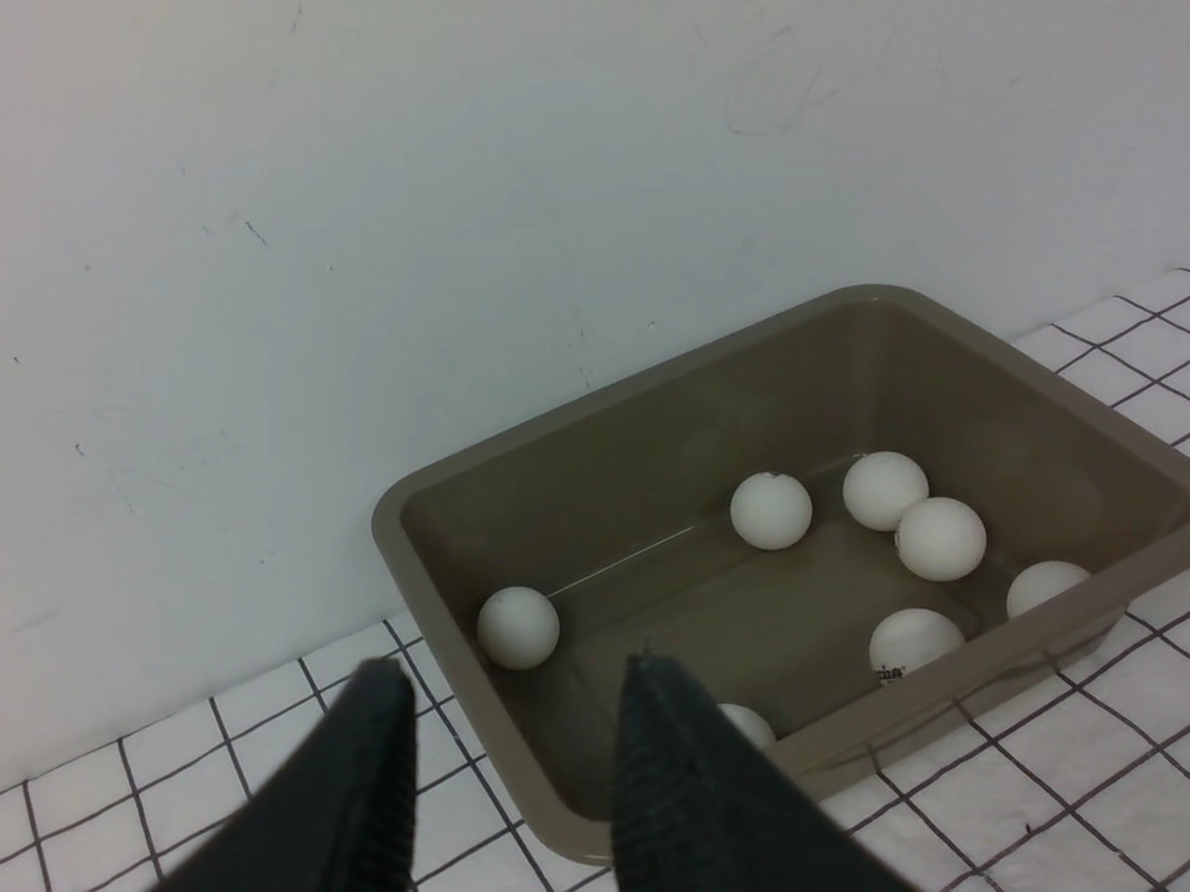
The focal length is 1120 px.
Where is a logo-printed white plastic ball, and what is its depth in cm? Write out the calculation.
Pixel: (919, 636)
Opposite edges: (870, 660), (947, 618)
Span in pixels = √((947 - 870)² + (660 - 618)²) = 88 px
Real span ≈ 3.8 cm
Depth = focal length × real span / span in pixels = 1120 × 3.8 / 88 = 48.4 cm
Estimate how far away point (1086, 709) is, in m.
0.481
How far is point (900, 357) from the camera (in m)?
0.583
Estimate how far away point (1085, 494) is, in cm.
49.4
